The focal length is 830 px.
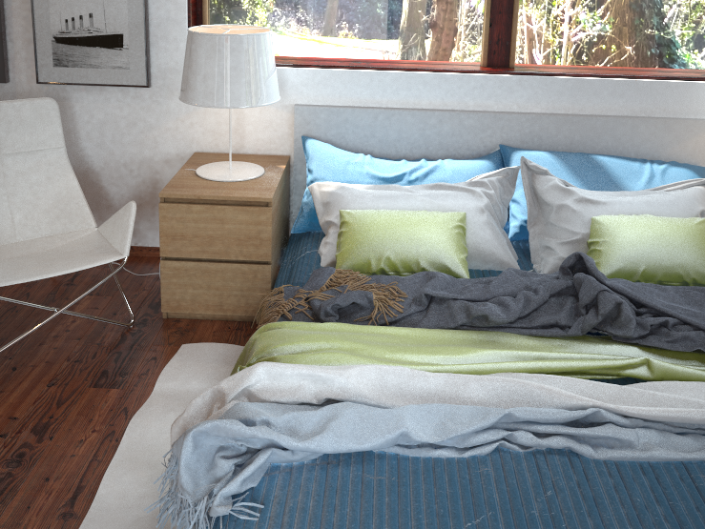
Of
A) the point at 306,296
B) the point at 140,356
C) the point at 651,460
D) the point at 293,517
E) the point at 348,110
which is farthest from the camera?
the point at 348,110

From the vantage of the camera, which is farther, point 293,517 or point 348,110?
point 348,110

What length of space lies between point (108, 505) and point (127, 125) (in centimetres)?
188

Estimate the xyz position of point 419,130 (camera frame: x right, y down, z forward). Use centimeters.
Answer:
(29, -58, 358)

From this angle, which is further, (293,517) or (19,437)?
(19,437)

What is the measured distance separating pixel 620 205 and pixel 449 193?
626 mm

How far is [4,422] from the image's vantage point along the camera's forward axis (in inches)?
104

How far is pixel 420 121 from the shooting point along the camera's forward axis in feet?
11.7

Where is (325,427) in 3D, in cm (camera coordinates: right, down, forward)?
(-6, 36, 199)

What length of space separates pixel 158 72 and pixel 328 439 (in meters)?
2.17

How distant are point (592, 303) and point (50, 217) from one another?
2097 mm

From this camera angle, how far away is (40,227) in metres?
3.30

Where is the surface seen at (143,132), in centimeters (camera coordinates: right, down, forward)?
(-93, -59, 367)

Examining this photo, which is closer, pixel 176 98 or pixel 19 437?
pixel 19 437

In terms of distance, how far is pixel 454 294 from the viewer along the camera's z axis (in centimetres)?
258

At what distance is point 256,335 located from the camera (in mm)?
2480

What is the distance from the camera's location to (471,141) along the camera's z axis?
359cm

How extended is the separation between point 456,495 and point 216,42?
188cm

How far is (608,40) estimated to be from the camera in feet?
11.7

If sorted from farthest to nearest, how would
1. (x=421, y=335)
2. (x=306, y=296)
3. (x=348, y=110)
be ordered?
(x=348, y=110), (x=306, y=296), (x=421, y=335)

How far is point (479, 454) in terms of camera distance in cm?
204

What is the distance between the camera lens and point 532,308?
251 centimetres

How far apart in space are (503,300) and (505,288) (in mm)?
73
